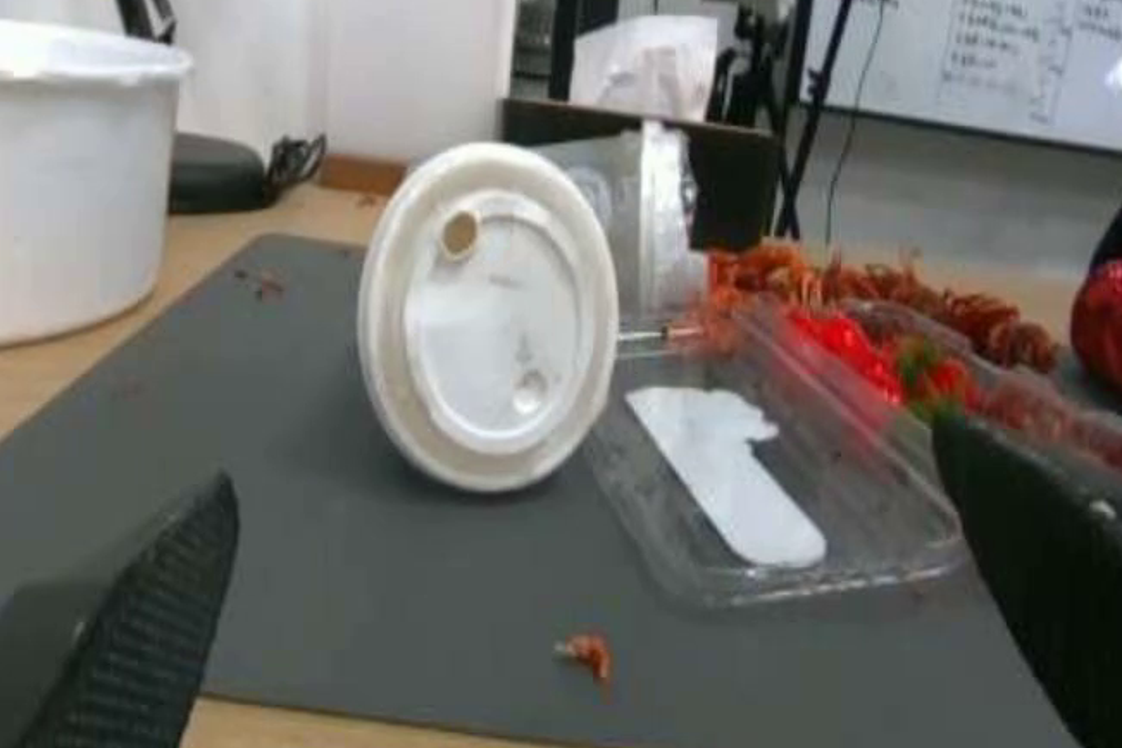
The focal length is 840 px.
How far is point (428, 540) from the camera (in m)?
0.267
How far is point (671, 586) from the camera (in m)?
0.256
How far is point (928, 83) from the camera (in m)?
2.405
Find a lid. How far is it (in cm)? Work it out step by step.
Pixel: (490, 304)
Edge pixels: (359, 317), (617, 317)
Size in the image = 617 - 359 = 258 px
Actual size ≈ 8.8 cm
Distance = focal length · actual size / size in the image = 840 · 8.8 / 258 = 28.7 cm
